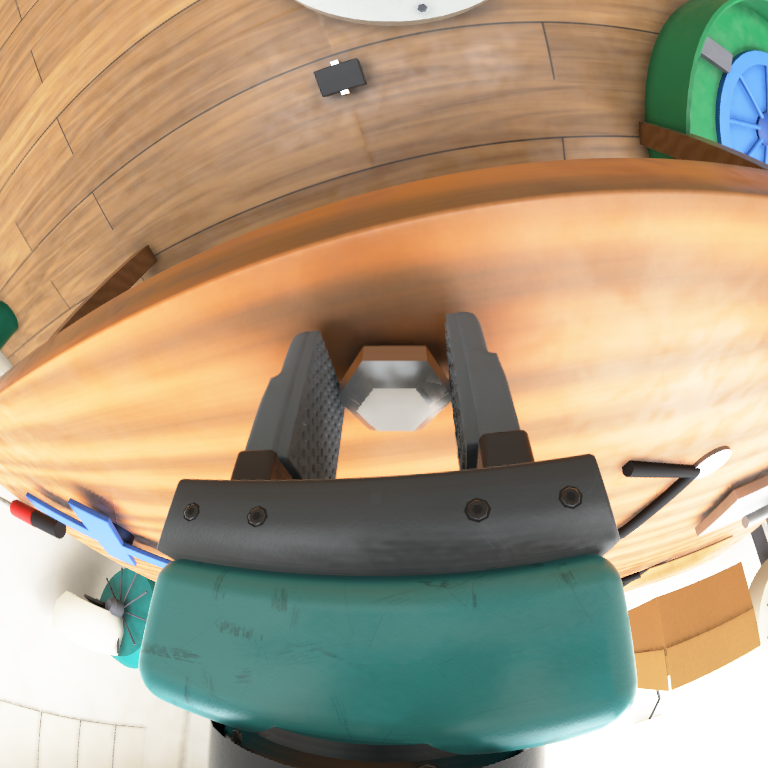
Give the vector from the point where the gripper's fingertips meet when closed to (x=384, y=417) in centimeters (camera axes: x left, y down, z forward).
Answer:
(0.2, 2.1, 0.1)

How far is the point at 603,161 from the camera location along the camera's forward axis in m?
0.11

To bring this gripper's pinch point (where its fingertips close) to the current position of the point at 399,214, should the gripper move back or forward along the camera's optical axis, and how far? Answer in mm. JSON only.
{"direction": "back", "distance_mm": 26}

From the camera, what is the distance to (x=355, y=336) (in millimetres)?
134

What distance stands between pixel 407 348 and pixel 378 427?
33 mm

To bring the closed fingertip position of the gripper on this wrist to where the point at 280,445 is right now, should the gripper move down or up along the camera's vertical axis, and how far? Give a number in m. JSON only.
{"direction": "down", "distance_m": 0.024}

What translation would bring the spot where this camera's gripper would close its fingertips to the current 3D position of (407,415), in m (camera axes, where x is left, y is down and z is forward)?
(-0.006, 0.020, 0.000)

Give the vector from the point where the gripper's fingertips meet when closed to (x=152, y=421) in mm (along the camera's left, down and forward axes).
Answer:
(141, 31, 51)

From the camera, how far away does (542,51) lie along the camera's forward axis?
1.503ft

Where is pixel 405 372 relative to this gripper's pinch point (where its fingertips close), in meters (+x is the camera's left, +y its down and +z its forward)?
(-0.005, 0.004, -0.011)

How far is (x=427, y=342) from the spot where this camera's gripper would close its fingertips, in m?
0.02

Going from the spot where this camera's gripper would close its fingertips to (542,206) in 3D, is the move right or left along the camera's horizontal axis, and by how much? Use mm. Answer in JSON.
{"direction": "right", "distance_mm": 47}

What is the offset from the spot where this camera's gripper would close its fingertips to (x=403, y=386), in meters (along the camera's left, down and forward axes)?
(-0.004, 0.009, -0.010)

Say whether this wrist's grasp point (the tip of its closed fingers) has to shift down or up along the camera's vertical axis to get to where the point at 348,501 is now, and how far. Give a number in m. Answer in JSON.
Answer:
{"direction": "down", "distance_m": 0.031}

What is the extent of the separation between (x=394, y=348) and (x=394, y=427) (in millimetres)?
31

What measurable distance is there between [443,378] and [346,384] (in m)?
0.04

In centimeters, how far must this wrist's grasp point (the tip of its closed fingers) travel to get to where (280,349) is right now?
4.5

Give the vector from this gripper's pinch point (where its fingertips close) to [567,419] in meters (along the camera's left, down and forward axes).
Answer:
(-0.092, 0.026, 0.035)

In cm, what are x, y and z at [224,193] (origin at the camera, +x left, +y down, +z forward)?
(39.0, -46.6, 72.5)

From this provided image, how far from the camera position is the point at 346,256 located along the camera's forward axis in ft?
0.36
